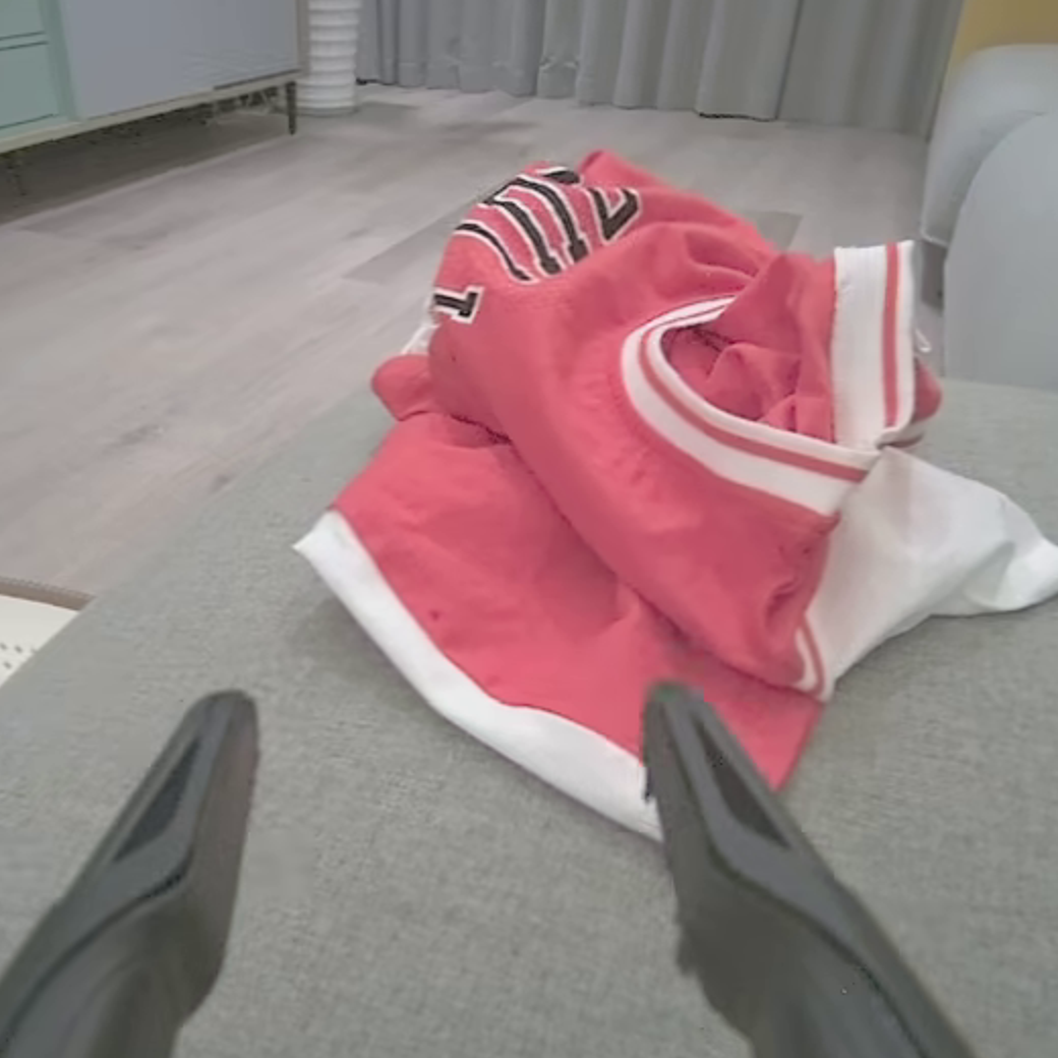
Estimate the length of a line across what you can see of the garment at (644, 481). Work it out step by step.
Real span ≈ 18.0 cm
Endpoints: (387, 656), (912, 299)
Span in pixels = sqrt((912 - 387)^2 + (656 - 299)^2) = 635 px
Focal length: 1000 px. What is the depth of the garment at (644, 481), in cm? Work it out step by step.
Distance = focal length * real span / span in pixels = 1000 * 18.0 / 635 = 28.3 cm
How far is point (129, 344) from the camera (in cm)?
156.0
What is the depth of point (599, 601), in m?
0.294
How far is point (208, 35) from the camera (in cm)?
247.8
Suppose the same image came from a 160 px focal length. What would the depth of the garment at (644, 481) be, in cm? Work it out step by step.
Distance = focal length * real span / span in pixels = 160 * 18.0 / 635 = 4.5 cm
